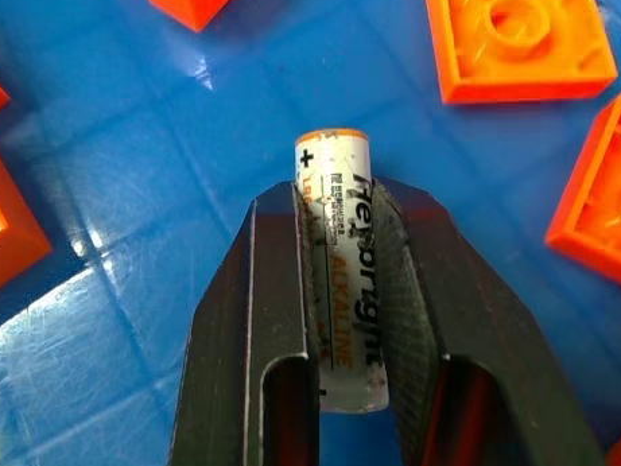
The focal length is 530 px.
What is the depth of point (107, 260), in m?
0.108
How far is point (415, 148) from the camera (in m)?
0.111
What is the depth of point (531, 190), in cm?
10.5
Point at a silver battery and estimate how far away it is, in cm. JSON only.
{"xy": [338, 272], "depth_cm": 8.9}
